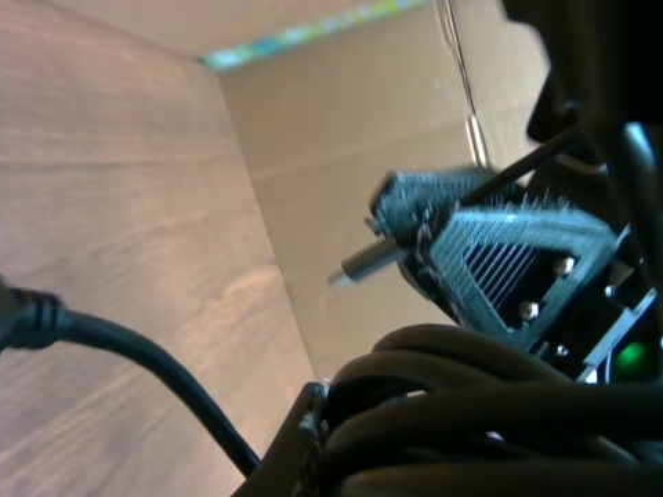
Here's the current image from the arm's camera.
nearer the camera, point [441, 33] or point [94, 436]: point [94, 436]
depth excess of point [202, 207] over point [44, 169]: 26 cm
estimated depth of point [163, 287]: 56 cm
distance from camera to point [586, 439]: 7 cm
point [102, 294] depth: 46 cm
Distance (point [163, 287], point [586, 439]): 55 cm
